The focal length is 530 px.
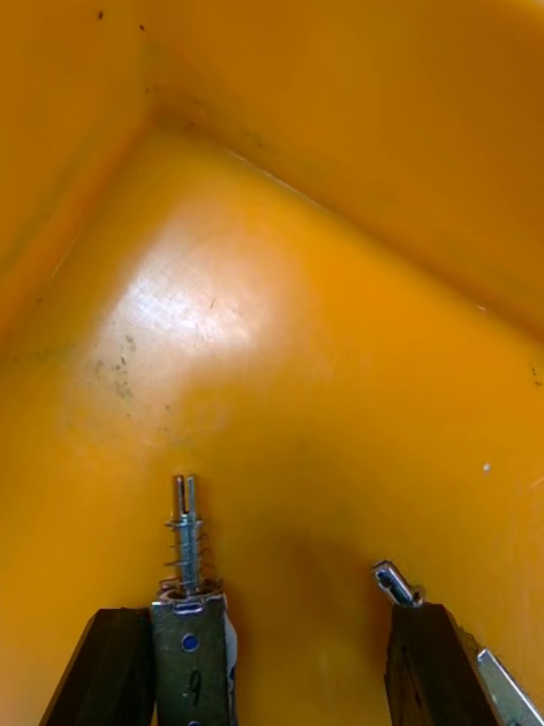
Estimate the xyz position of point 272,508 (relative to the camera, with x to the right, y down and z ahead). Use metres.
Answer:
(0.000, 0.032, 0.117)

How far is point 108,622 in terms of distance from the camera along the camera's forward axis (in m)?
0.10

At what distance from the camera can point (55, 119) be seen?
0.318ft

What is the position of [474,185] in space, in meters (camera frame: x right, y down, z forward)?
(0.036, -0.032, 0.095)

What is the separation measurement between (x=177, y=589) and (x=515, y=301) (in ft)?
0.32

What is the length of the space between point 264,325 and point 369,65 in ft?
0.19

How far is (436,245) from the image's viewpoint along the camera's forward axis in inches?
4.62

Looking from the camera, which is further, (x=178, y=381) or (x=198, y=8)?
(x=178, y=381)

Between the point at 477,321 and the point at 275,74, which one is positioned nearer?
the point at 275,74

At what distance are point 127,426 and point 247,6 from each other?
3.26 inches

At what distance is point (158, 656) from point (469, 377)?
90 millimetres

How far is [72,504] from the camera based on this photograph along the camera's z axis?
11.4 centimetres

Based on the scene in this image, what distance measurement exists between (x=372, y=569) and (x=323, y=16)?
0.10m

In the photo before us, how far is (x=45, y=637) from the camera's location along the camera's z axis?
0.361 ft

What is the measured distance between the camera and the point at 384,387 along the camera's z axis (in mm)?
123

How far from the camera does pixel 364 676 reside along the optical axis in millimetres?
114

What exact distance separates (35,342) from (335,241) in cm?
7.2

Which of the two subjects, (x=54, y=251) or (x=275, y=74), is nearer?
(x=275, y=74)

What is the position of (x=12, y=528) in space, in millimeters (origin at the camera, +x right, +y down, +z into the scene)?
(-56, 36, 112)

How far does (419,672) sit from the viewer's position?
0.271ft

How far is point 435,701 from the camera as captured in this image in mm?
77
